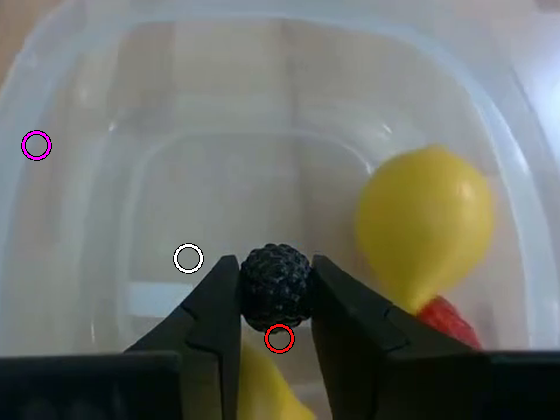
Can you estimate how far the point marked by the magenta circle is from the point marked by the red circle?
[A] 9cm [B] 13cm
B
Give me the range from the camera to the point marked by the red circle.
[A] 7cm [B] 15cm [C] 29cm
B
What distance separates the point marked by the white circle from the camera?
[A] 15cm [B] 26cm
A
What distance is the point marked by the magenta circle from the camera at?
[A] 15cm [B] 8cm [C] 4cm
A
